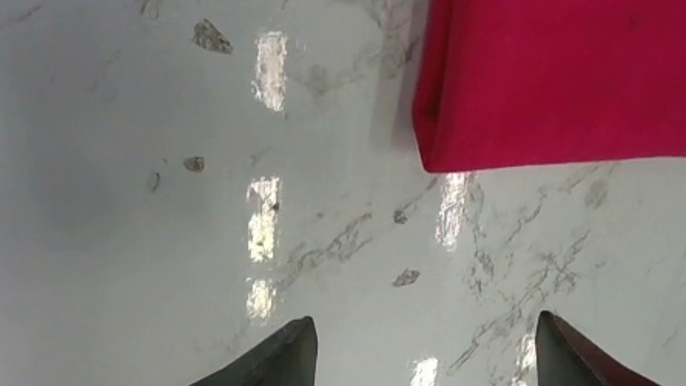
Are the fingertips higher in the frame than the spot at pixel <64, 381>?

Yes.

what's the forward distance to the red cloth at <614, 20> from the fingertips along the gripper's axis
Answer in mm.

110 millimetres.

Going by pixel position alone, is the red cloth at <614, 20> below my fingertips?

No.

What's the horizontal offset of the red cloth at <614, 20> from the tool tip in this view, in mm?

Right: 65 millimetres.

